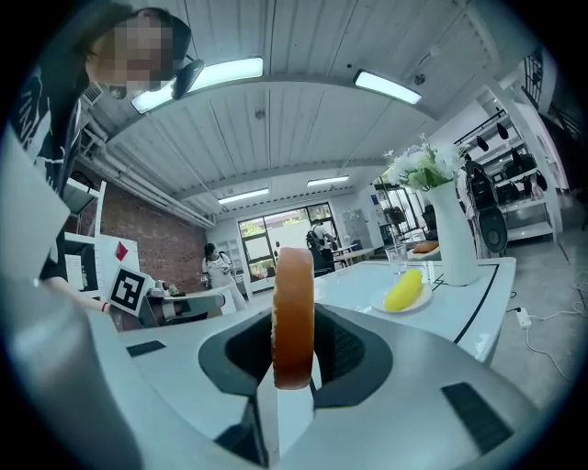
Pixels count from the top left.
How far is pixel (328, 219) from where the picture was taken? Roughly is fine. Answer: 494 centimetres
Compare the depth of pixel (391, 313) and pixel (378, 156). Which is farther? Answer: pixel (378, 156)
Camera-to-pixel (390, 293) range? Roughly is fine. Answer: 28 centimetres
